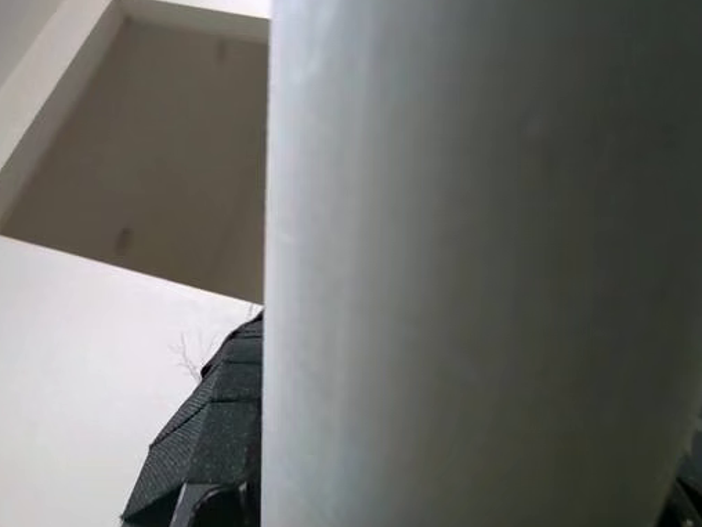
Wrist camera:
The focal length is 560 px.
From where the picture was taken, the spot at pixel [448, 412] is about 51 mm away.
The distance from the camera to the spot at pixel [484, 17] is 39 mm.
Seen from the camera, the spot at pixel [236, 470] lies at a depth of 61 mm.
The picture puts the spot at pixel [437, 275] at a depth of 46 mm.
